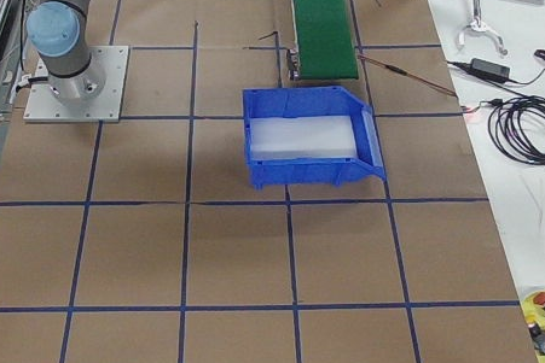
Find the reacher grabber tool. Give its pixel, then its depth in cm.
(476, 24), 142.0 cm
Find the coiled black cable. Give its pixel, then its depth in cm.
(533, 130), 123.7 cm
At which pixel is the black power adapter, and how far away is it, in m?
(497, 71), 1.319 m
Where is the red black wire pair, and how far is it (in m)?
(393, 69), 1.253 m
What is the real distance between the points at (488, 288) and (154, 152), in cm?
82.1
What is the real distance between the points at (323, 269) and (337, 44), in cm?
60.1
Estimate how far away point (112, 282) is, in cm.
97.5
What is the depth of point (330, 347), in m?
0.905
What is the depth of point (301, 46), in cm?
120.9
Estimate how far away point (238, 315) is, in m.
0.938
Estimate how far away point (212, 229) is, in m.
1.030
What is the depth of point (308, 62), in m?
1.183
